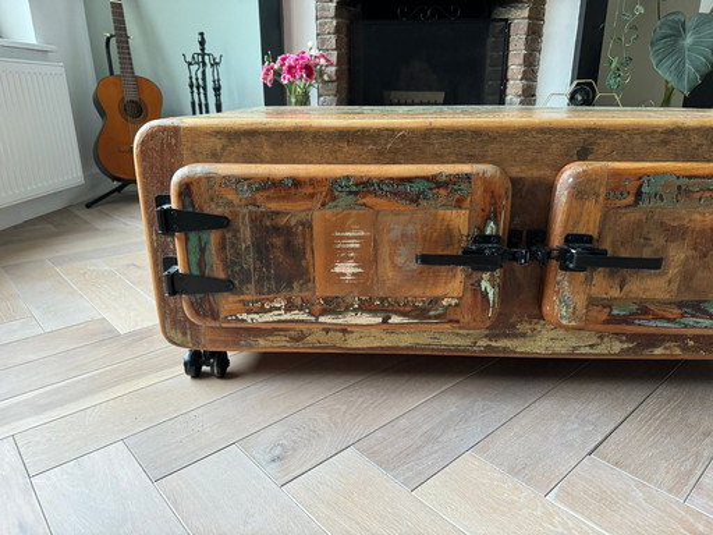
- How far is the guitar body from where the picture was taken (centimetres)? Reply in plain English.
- Maybe 285 cm.
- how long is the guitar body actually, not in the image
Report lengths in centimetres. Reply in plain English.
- Roughly 43 cm.
